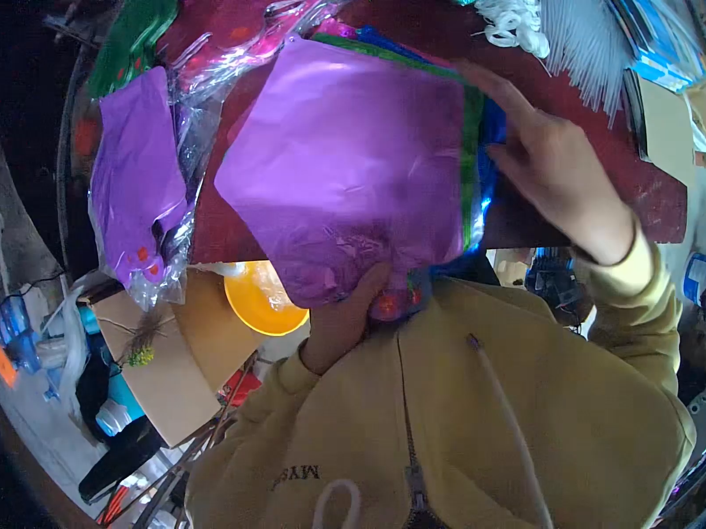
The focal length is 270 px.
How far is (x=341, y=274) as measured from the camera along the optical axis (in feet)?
0.771

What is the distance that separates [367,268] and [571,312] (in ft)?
1.932

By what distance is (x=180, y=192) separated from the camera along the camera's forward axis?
0.769 ft

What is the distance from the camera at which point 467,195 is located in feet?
0.677

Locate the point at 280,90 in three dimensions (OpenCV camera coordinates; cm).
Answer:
(-6.8, -15.3, 19.9)

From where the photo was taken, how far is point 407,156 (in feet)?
0.683

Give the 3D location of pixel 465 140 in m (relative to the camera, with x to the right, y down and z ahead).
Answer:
(0.092, -0.105, 0.196)

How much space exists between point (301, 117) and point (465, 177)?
0.150 meters

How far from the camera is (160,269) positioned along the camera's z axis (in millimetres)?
245

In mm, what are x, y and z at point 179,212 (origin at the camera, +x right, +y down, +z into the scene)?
(-187, -54, 241)

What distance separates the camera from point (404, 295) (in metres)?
0.235

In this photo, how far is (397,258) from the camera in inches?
9.07

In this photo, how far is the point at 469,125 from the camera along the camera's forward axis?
0.193 metres

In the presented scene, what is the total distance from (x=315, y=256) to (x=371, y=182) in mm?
79

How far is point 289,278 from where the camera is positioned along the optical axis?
0.239m

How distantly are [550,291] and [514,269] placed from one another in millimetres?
133
